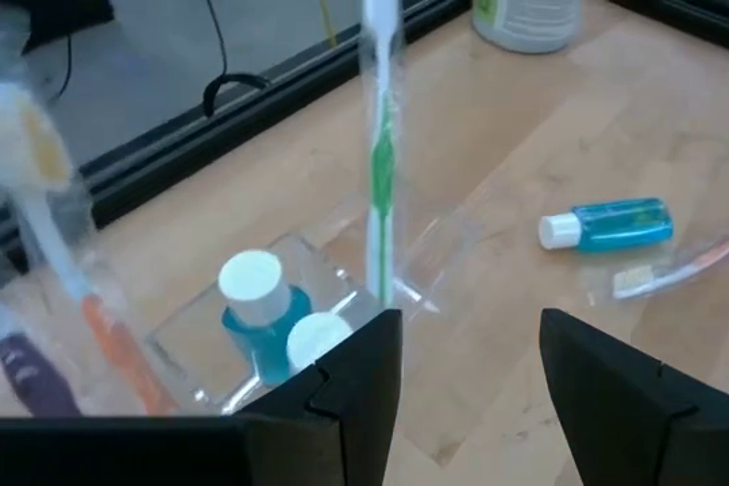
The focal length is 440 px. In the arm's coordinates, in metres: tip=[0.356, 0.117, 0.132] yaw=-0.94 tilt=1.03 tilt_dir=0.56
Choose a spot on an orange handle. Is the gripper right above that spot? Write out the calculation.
Orange handle: pixel (120, 348)
Where the gripper would land: (420, 456)
Offset right in the picture ≈ -0.099 m
Offset up in the picture ≈ 0.005 m
Picture right, in the arm's axes = (cos(yaw), sin(yaw)) = (cos(-0.94), sin(-0.94)) = (0.590, -0.808)
Picture up, in the arm's axes = (-sin(yaw), cos(yaw)) = (0.808, 0.590)
Move = offset right × picture right + offset up × picture up = -0.099 × (0.590, -0.808) + 0.005 × (0.808, 0.590) = (-0.054, 0.083) m
New position = tip + move = (0.356, 0.117) + (-0.054, 0.083) = (0.302, 0.200) m
Length of the move = √((-0.054)² + 0.083²) = 0.099 m
Lined up (within 0.02 m)? 0.099 ≥ 0.02, so no
